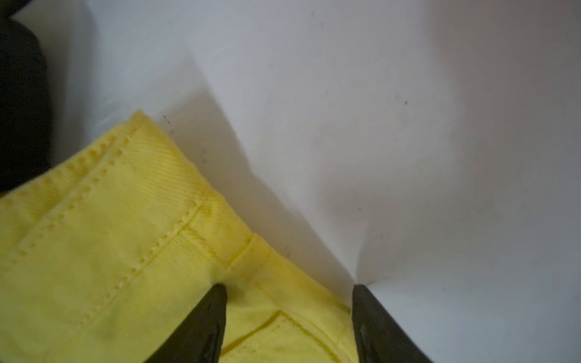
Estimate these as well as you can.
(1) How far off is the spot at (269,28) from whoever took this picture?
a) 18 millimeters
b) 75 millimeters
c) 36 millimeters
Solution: b) 75 millimeters
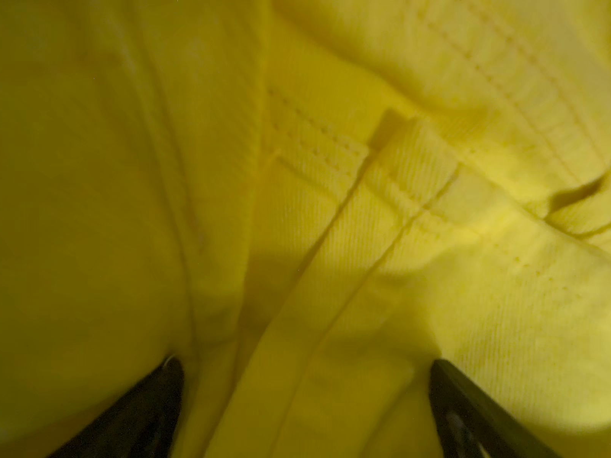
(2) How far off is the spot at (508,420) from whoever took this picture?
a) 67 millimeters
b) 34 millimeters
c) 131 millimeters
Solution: a) 67 millimeters
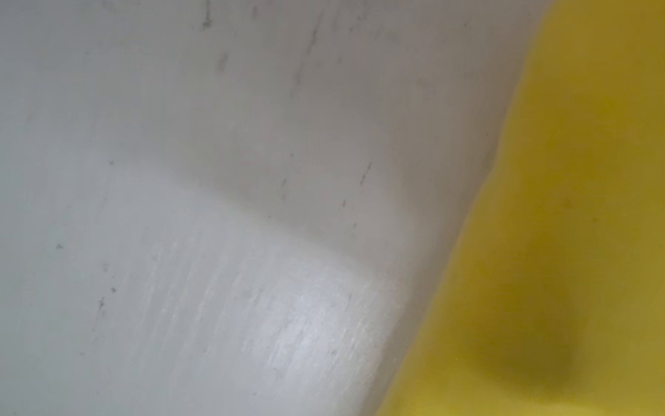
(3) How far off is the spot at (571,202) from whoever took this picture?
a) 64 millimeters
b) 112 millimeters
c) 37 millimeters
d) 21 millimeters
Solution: b) 112 millimeters
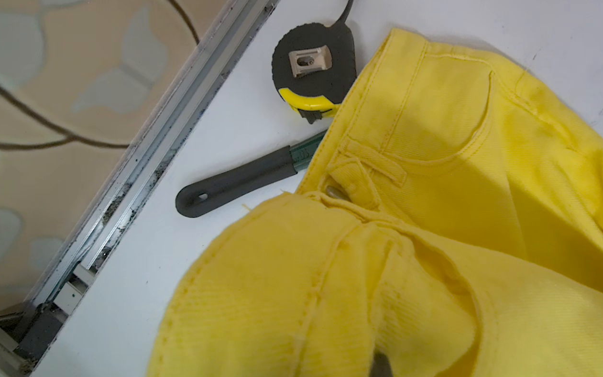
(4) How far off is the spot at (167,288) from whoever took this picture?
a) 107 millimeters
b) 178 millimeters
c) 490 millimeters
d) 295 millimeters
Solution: d) 295 millimeters
